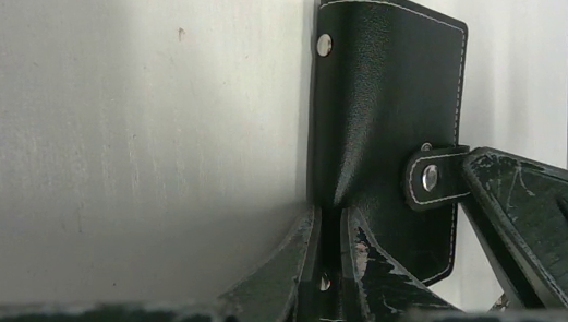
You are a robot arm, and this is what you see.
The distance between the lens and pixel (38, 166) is 0.094 meters.
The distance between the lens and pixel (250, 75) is 0.132 meters.
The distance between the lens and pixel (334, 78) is 0.143 meters.
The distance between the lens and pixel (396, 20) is 0.151 meters.
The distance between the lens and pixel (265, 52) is 0.136 meters.
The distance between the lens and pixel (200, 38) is 0.119 meters.
